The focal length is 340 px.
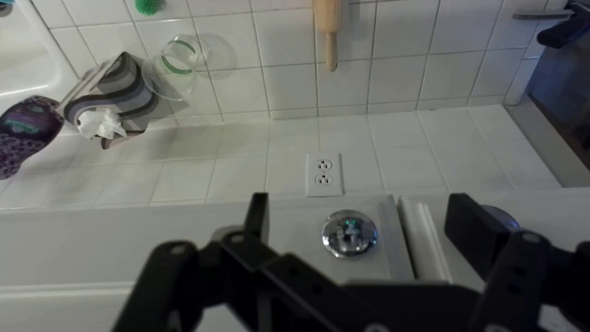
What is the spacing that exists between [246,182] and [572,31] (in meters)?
0.619

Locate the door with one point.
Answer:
(138,244)

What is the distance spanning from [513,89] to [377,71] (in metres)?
0.307

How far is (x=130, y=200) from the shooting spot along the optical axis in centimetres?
66.7

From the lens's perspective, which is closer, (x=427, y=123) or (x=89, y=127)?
(x=89, y=127)

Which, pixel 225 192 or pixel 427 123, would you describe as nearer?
pixel 225 192

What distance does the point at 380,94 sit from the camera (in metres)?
0.751

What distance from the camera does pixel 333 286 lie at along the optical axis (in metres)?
0.087

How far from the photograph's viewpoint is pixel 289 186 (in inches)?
25.86

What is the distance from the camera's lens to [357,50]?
26.48 inches

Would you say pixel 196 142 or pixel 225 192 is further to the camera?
pixel 196 142

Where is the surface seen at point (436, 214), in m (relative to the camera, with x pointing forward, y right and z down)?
(0.213, 0.088, 0.030)

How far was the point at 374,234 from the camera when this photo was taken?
18.8cm

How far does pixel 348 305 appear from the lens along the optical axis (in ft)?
0.252

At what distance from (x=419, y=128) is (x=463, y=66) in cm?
15.2

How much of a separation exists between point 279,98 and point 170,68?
0.763ft

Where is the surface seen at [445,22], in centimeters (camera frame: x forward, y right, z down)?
(63.4, 27.8, -26.9)

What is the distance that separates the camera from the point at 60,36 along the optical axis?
65.9cm
